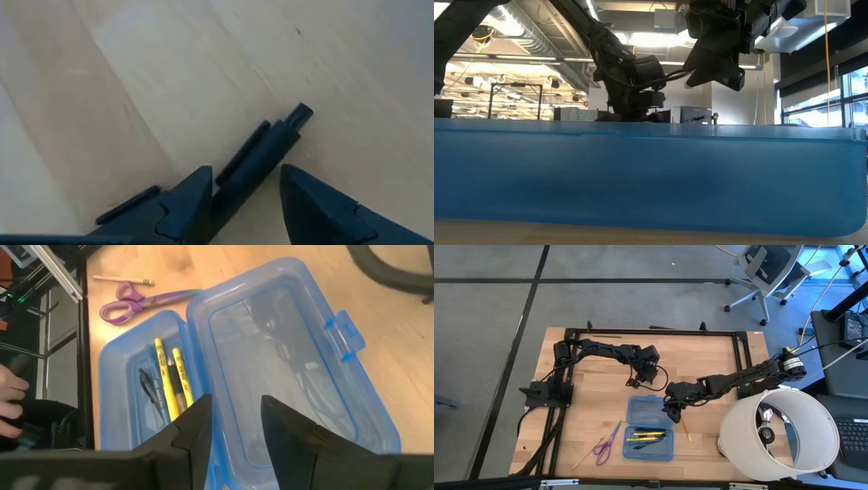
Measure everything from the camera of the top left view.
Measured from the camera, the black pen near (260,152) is 102 millimeters away.
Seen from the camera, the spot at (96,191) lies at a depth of 119 millimeters.
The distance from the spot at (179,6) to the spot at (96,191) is 81 millimeters.
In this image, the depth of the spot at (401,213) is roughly 100 millimeters.
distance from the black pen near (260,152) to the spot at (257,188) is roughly 14 millimeters
